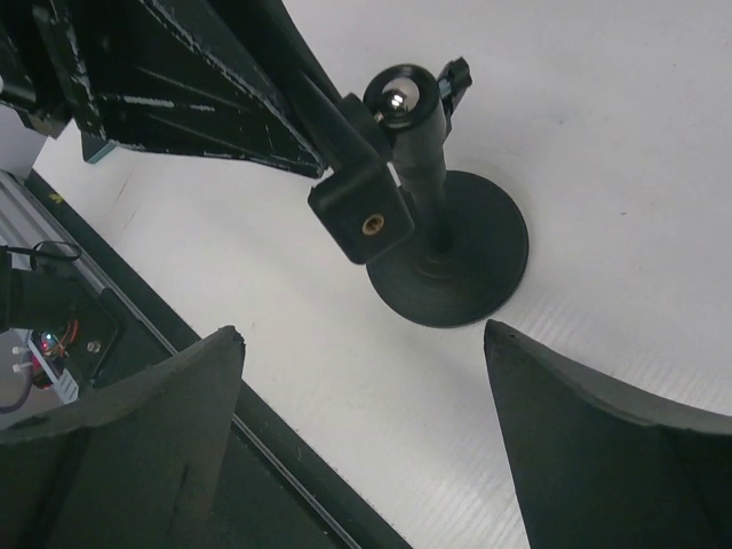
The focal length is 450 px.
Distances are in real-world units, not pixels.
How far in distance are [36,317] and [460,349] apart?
1.417 ft

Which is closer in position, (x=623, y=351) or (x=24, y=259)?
(x=623, y=351)

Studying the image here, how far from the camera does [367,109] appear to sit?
14.7 centimetres

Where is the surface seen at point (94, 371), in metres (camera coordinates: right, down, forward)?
(-0.283, 0.094, 0.458)

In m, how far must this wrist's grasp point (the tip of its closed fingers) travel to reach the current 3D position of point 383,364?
0.185

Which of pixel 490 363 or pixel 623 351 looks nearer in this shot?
pixel 490 363

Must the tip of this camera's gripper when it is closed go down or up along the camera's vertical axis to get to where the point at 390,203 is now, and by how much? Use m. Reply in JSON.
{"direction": "up", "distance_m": 0.040}

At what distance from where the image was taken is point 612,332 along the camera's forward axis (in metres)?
0.268

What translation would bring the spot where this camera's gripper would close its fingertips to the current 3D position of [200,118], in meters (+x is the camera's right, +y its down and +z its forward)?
(-0.058, -0.076, 0.009)

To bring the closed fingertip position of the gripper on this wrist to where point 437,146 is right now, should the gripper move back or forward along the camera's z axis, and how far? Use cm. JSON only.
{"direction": "forward", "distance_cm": 3.1}

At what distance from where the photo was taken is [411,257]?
0.318m

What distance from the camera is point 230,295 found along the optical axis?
40.8 cm

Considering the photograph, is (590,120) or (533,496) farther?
(590,120)

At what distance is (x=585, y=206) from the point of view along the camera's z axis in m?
0.289

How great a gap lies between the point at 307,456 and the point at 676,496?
12.53 inches

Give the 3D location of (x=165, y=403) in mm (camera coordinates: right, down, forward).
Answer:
(-42, 25, 92)

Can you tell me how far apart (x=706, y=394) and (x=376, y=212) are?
0.752 feet

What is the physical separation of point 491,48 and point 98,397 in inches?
13.95

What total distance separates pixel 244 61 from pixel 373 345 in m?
0.234

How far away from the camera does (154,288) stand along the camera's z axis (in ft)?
1.495

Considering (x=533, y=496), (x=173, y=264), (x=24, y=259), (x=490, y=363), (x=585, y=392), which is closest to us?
(x=585, y=392)

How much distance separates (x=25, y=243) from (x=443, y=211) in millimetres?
560

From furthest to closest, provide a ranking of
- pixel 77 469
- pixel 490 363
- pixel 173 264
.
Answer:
pixel 173 264 → pixel 490 363 → pixel 77 469

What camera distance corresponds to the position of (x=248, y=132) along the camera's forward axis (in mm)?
163

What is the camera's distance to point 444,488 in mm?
293

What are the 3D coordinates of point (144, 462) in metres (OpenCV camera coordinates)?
(-0.042, 0.034, 0.084)

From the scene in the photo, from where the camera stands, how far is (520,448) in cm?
11.5
